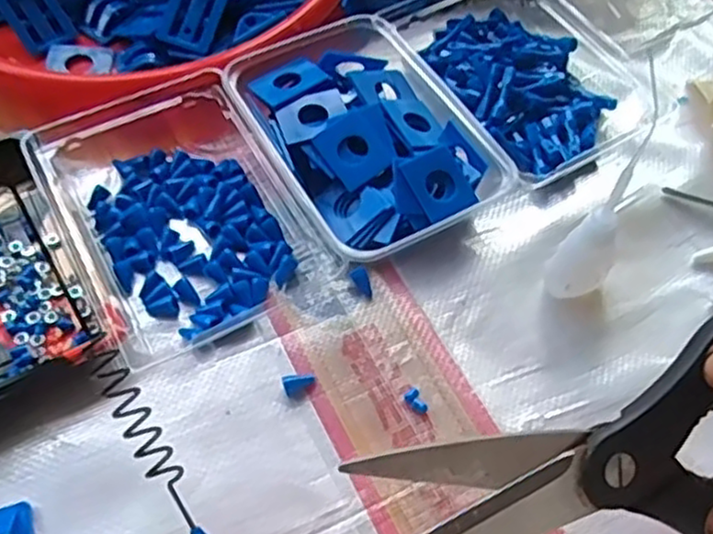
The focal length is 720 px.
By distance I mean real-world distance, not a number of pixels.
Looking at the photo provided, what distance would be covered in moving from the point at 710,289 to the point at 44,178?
372 mm

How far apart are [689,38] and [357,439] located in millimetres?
380

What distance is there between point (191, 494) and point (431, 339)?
13.9 centimetres

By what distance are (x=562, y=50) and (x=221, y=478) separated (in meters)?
0.335

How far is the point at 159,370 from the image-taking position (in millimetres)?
371

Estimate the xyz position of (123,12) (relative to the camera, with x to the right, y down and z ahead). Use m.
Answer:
(-0.163, -0.179, 0.515)

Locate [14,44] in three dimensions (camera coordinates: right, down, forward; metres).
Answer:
(-0.228, -0.149, 0.496)

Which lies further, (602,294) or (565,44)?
(565,44)

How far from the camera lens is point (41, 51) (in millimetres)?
498

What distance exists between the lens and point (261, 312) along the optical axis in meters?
0.389

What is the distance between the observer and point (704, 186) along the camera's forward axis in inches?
16.42

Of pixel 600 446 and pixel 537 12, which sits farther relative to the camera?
pixel 537 12

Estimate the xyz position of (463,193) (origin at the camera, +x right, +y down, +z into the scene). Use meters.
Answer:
(0.060, -0.041, 0.398)

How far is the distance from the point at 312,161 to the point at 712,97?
0.836 feet

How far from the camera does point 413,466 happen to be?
24.9cm

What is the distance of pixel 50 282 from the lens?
0.400m

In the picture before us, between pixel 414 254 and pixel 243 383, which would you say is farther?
pixel 414 254

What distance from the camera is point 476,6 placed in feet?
1.703

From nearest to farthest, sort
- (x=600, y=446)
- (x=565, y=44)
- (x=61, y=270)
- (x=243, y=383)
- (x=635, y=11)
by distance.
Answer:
(x=600, y=446), (x=243, y=383), (x=61, y=270), (x=565, y=44), (x=635, y=11)

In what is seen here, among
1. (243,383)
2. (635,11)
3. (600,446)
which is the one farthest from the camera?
(635,11)

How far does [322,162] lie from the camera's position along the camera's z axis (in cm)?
41.3

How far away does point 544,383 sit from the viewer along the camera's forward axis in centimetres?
36.2

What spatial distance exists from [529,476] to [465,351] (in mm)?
115
